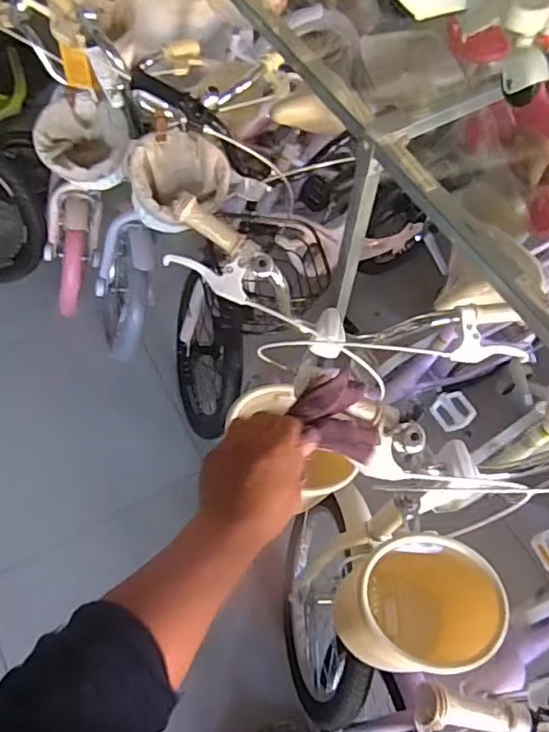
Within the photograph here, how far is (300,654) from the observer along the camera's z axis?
125.4cm

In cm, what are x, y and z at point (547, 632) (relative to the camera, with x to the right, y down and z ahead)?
(51.2, 50.0, 110.1)

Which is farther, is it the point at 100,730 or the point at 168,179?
the point at 168,179

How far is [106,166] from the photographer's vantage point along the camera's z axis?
1324 millimetres

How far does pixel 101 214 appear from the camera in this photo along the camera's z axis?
62.26 inches

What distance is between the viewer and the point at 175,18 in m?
1.768

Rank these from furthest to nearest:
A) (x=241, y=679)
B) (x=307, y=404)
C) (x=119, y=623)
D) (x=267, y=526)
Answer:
(x=241, y=679) > (x=307, y=404) > (x=267, y=526) > (x=119, y=623)

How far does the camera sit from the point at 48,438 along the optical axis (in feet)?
6.484

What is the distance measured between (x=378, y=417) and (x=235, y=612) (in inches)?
36.30

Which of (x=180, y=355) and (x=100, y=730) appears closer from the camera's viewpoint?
(x=100, y=730)

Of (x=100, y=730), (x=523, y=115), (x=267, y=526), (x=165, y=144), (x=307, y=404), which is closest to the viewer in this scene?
(x=100, y=730)

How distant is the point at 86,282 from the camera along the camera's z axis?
169.1 cm

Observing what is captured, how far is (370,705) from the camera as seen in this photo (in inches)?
42.52

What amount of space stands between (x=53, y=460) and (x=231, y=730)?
1.069 m

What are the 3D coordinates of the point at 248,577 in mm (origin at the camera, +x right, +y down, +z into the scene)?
(-62, 506, 1403)

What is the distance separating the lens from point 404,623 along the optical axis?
0.904m

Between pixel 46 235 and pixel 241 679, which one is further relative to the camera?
pixel 46 235

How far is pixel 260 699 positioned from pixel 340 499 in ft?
1.906

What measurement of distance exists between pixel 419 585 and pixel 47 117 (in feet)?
3.934

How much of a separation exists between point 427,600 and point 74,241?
1.206 metres

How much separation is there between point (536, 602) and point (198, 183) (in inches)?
43.52

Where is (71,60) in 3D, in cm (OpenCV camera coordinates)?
(-37.1, -56.1, 107.7)

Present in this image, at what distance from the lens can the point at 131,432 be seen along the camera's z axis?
1.841 meters
